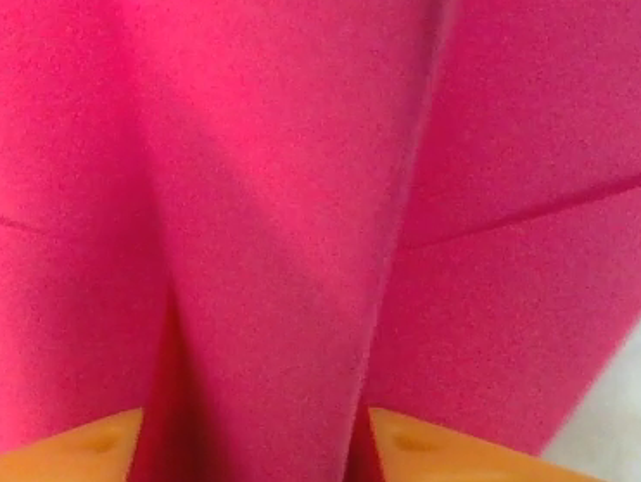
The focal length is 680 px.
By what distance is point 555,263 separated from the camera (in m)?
0.090

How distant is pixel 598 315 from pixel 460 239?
2.2cm

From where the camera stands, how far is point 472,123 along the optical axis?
8.4 centimetres

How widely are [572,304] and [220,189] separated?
48mm

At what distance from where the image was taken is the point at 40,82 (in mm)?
79

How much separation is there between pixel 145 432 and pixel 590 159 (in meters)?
0.063

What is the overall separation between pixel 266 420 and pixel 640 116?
2.28 inches

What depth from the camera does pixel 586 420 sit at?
0.099m

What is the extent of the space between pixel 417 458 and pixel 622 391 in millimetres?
37

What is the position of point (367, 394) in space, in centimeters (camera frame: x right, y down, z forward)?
(0.6, 2.0, 9.1)

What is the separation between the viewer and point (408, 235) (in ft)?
0.287

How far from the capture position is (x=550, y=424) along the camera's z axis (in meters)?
0.097

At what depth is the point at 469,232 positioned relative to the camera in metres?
0.088

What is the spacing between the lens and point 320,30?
7.0cm

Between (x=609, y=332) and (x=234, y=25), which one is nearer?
(x=234, y=25)

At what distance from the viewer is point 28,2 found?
7.6 centimetres

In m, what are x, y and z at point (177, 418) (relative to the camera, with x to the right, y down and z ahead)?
(-0.018, 0.022, 0.087)

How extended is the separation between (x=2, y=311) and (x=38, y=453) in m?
0.020

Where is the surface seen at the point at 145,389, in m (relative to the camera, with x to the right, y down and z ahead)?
(-0.023, 0.020, 0.090)
